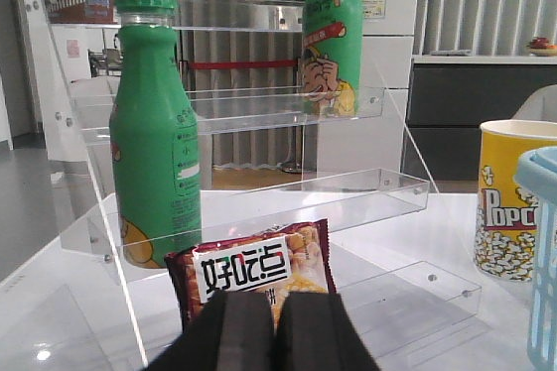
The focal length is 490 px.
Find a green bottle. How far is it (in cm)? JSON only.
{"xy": [153, 138], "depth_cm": 35.4}
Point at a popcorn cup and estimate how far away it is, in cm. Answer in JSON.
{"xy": [515, 199], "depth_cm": 55.0}
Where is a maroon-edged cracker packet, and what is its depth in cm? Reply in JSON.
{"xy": [258, 264], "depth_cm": 37.6}
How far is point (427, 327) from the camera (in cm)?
49.3
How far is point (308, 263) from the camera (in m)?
0.403
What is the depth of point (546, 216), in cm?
37.0
